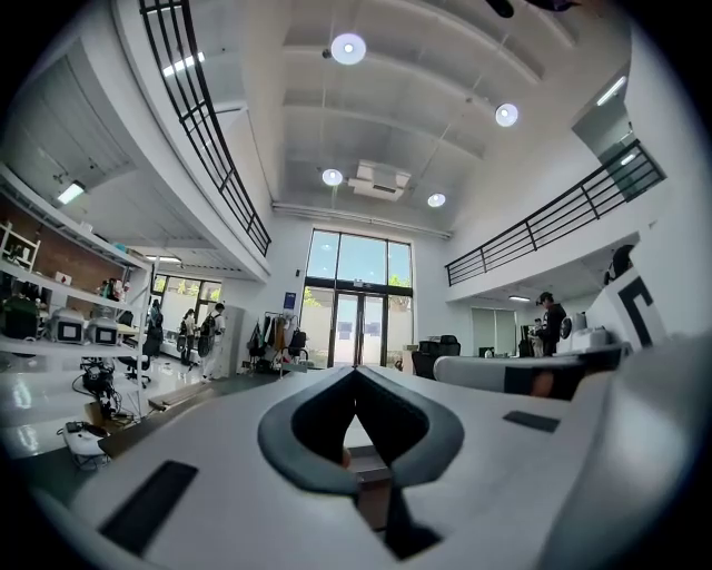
closer to camera: the spot at pixel x=320, y=293 or the spot at pixel x=408, y=234?

The spot at pixel x=320, y=293

Is the spot at pixel x=284, y=303 further away from the camera than the spot at pixel x=241, y=237? Reply YES or NO.

YES

Report the depth value at the spot at pixel x=348, y=239.

Approx. 5.77 metres

Say whether the spot at pixel x=468, y=231 is located less than 9 metres from the camera that shot this. Reply YES or NO.

YES

